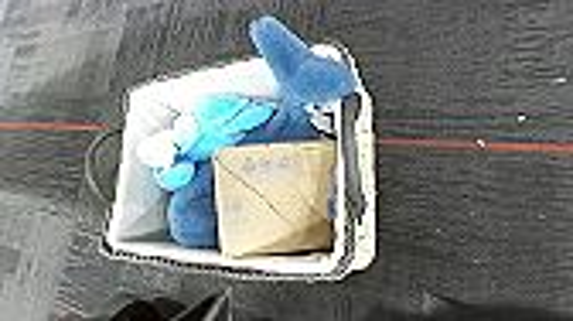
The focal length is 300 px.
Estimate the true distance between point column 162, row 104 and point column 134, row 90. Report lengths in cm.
5
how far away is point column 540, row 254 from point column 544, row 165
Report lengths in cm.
12
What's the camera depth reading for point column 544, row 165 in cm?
40
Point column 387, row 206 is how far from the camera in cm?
47
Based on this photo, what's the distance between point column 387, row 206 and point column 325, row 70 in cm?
25
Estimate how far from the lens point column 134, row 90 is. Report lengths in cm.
52
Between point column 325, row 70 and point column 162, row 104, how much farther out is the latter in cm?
22
